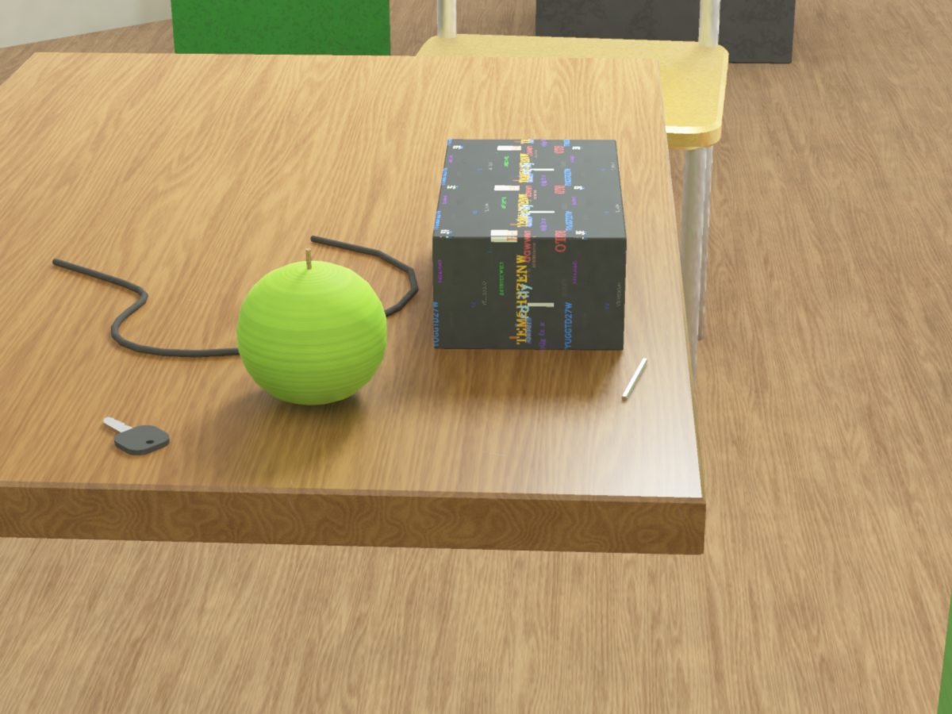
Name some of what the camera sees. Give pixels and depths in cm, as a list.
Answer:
- box (529,246): 95.5 cm

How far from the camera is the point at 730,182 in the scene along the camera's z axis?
350.0cm

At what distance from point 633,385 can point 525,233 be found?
0.320 feet

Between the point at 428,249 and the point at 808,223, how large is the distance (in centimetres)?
227.9

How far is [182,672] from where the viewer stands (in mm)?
2036

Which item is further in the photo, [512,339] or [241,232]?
[241,232]

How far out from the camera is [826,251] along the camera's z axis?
3172 millimetres

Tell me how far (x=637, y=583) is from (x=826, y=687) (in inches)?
11.22

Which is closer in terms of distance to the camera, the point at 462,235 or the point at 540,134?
the point at 462,235

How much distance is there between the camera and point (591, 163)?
106.1cm

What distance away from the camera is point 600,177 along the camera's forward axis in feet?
3.41

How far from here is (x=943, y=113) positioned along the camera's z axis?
12.758 ft

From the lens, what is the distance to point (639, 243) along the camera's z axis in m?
1.12

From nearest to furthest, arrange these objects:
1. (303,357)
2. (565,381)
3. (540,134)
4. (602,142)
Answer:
(303,357) → (565,381) → (602,142) → (540,134)

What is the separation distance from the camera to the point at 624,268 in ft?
3.14

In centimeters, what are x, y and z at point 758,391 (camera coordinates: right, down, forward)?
(40.9, 5.0, 267.3)

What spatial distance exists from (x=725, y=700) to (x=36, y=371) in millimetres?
1192

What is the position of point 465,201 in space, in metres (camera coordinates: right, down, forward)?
(-0.006, -0.085, 1.004)
